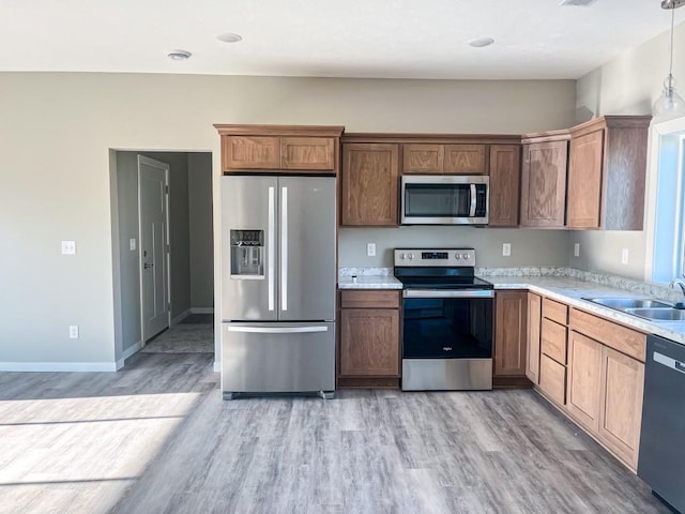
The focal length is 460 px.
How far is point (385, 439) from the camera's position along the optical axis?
3.00 meters

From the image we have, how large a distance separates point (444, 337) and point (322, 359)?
1.01 metres

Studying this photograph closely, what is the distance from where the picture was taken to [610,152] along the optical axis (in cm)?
321

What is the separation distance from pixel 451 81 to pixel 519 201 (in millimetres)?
1256

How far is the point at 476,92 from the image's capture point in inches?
166

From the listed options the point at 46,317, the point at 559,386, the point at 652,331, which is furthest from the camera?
the point at 46,317

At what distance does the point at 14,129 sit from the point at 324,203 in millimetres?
2892

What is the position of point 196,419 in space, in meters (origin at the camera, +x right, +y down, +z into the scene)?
(-1.04, 1.16, 3.30)

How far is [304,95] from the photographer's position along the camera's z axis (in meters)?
4.18

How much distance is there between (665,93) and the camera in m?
2.44

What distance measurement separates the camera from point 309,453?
9.25 ft

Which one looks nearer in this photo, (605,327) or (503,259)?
(605,327)

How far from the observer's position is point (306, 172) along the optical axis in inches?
144

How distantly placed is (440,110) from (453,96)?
170 mm

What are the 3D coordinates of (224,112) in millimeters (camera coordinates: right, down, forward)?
(-1060, -1290, 4148)

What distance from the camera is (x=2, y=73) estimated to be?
13.3 feet

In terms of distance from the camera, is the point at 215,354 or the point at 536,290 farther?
the point at 215,354

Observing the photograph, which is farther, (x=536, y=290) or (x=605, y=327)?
(x=536, y=290)

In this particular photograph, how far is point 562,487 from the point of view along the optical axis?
8.11 ft

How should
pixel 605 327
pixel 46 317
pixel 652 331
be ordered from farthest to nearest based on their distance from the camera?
pixel 46 317, pixel 605 327, pixel 652 331

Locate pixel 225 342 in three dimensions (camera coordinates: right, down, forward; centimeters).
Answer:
(-92, 67, 362)

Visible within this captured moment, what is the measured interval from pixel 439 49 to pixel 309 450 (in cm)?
295

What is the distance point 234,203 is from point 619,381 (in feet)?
9.12
